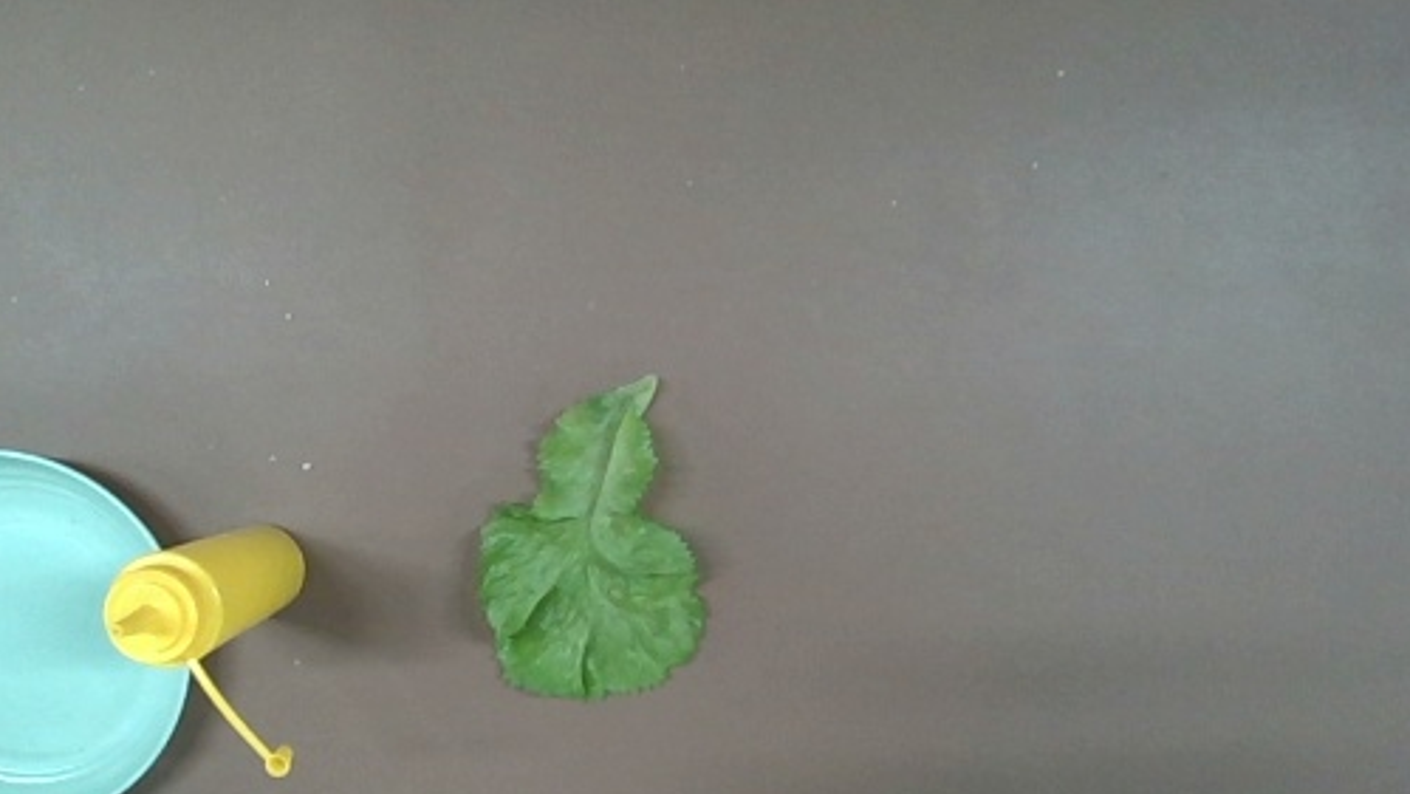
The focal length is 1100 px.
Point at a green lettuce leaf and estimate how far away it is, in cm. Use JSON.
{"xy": [591, 572], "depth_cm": 56.3}
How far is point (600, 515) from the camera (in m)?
0.56
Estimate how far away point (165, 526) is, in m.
0.57
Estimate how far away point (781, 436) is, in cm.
56.4
